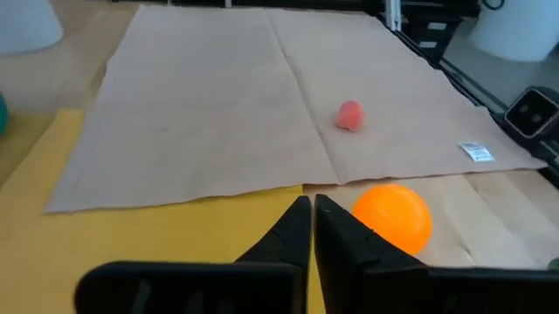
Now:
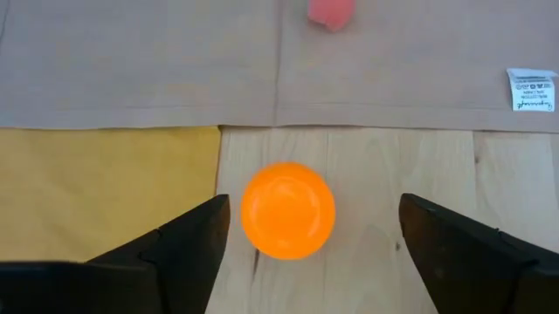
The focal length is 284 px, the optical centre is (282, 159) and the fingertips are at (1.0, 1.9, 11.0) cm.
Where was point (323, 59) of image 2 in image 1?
[355, 146]
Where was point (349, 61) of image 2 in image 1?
[371, 145]
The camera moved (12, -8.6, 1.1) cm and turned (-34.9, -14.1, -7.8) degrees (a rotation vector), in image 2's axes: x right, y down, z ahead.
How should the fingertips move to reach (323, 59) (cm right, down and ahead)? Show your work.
Same point in image 1: (355, 146)
Lens distortion: small
Corrected for the turn = (355, 146) rotated by (34.9, 14.1, 7.8) degrees = (487, -53)
Parallax in x = 487 - 323 = 164 px
Pixels from centre = 487 - 282 = 205 px
Depth = (focal length · move right - pixels from centre · move ahead) / parallax = (284 · 12 - 205 · 1.1) / 164 = (3408 - 225.5) / 164 = 3182.5 / 164 = 19.4 cm
Right of the camera = (x - centre x) · depth / focal length = (323 - 282) · 19.4 / 284 = 2.8 cm
Down from the camera = (y - centre y) · depth / focal length = (59 - 159) · 19.4 / 284 = -6.8 cm
Offset = (right, down, depth) - fingertips = (2.8, -6.8, 19.4) - (1.0, 1.9, 11.0) = (1.8, -8.7, 8.4) cm
Would the fingertips close on that exact spot? no
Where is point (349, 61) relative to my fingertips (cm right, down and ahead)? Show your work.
Same point in image 1: (371, 145)
Lens distortion: small
Corrected for the turn = (371, 145) rotated by (34.9, 14.1, 7.8) degrees = (513, -53)
Parallax in x = 513 - 349 = 164 px
Pixels from centre = 513 - 282 = 231 px
Depth = (focal length · move right - pixels from centre · move ahead) / parallax = (284 · 12 - 231 · 1.1) / 164 = (3408 - 254.1) / 164 = 3153.9 / 164 = 19.2 cm
Right of the camera = (x - centre x) · depth / focal length = (349 - 282) · 19.2 / 284 = 4.5 cm
Down from the camera = (y - centre y) · depth / focal length = (61 - 159) · 19.2 / 284 = -6.6 cm
Offset = (right, down, depth) - fingertips = (4.5, -6.6, 19.2) - (1.0, 1.9, 11.0) = (3.5, -8.5, 8.2) cm
Would the fingertips close on that exact spot? no
